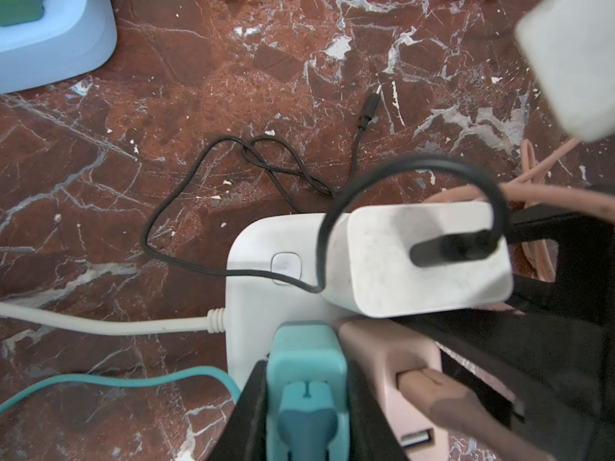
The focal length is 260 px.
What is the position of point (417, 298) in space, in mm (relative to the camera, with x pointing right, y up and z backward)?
(34, -20, -80)

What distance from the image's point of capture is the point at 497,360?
73 millimetres

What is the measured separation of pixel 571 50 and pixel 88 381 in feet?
0.762

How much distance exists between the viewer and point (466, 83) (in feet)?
0.619

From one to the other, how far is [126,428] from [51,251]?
0.106 metres

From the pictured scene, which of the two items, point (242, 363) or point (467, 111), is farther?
point (467, 111)

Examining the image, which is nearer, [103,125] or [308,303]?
[308,303]

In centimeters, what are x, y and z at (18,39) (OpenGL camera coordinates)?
(-15.3, 9.5, -13.9)

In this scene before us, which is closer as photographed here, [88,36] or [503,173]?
[88,36]

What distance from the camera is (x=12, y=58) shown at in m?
0.144

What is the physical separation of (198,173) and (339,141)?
0.312 feet

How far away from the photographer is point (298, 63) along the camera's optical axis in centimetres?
18.1

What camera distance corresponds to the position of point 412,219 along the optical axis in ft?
0.273

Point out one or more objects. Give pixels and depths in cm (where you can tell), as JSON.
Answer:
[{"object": "thin black cable", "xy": [194, 170]}, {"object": "blue socket block", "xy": [24, 43], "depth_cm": 14.0}, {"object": "pink adapter", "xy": [387, 350]}, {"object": "teal plug", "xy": [306, 363], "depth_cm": 7.9}, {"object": "white socket block", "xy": [260, 256], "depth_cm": 13.1}, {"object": "white adapter", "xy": [384, 265], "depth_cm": 7.9}]

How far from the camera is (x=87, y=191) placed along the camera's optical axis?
0.162 metres

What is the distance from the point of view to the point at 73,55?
0.154 metres

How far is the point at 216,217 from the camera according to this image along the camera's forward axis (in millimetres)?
166

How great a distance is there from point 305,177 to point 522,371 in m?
0.133
